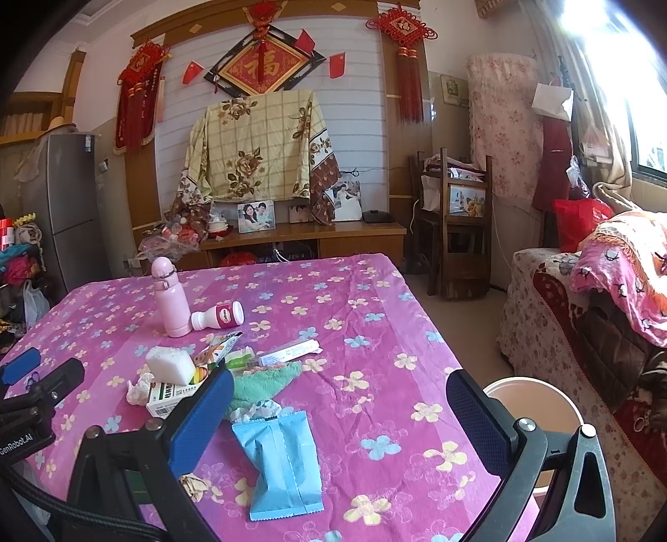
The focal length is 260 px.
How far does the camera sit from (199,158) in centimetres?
134.0

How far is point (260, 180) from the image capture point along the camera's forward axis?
1530mm

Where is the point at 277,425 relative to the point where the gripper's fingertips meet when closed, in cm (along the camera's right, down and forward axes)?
(-7.2, 11.6, 13.3)

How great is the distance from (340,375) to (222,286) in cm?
50.5

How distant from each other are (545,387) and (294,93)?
6.212ft

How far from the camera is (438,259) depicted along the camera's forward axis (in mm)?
1468

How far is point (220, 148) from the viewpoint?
4.536ft

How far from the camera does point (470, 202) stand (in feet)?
4.452

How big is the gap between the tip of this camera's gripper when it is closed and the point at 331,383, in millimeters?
249

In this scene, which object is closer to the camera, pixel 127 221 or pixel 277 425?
pixel 277 425

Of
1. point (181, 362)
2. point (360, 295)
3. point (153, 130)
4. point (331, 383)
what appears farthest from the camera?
point (153, 130)

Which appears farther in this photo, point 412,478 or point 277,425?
point 277,425

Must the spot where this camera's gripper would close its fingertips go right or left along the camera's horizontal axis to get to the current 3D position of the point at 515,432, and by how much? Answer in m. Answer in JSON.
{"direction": "right", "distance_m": 0.054}

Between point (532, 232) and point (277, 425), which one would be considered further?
point (532, 232)

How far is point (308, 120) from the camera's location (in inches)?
53.02

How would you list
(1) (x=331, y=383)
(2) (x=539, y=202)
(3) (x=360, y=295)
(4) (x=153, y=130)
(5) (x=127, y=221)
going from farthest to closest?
(5) (x=127, y=221) → (4) (x=153, y=130) → (2) (x=539, y=202) → (3) (x=360, y=295) → (1) (x=331, y=383)

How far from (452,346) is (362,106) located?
165.2 cm

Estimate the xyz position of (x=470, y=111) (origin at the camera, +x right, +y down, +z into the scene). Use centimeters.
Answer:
(94.8, -131.1, 130.9)

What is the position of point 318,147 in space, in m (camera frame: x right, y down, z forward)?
(-0.123, -0.907, 1.403)

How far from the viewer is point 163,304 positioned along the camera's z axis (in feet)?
1.422

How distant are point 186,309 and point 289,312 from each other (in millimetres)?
230

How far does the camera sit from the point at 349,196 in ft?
5.659

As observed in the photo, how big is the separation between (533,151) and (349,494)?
189.6 centimetres

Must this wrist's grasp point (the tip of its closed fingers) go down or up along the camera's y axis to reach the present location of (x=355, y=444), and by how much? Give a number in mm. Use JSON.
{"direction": "down", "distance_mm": 140}

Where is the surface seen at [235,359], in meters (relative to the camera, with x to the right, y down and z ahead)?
(-0.168, 0.107, 0.387)

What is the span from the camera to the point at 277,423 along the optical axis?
10.51 inches

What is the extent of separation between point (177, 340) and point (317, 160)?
1339 mm
